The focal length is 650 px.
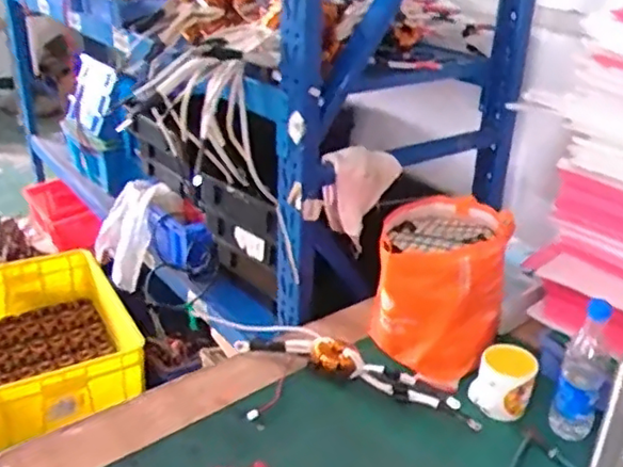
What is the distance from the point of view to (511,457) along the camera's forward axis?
3.003 ft

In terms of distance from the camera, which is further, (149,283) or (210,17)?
(149,283)

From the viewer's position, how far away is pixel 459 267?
3.289 feet

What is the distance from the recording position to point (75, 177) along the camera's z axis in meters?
2.306

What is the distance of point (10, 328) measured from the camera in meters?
1.941

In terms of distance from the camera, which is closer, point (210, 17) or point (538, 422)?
point (538, 422)

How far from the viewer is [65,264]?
2.001 metres

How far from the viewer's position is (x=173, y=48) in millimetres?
1234

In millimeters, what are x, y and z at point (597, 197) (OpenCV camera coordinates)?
(483, -60, 1078)

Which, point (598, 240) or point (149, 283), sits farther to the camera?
point (149, 283)

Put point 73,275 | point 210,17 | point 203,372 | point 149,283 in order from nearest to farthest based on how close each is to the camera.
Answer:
point 203,372
point 210,17
point 149,283
point 73,275

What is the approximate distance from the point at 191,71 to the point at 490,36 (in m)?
0.699

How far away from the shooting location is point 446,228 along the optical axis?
1.116 metres

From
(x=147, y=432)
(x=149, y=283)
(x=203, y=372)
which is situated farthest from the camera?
(x=149, y=283)

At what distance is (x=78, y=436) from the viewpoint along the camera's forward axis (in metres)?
0.945

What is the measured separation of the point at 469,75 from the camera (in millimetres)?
1372

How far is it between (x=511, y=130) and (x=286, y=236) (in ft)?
1.910

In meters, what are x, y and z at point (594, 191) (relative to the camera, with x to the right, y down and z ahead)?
(0.478, -0.071, 1.080)

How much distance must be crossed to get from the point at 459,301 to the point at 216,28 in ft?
2.318

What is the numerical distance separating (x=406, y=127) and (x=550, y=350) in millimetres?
1158

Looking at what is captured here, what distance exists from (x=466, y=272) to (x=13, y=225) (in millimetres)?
1724

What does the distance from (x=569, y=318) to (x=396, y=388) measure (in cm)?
33.9

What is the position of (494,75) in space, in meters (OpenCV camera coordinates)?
(0.400, -0.347, 1.412)
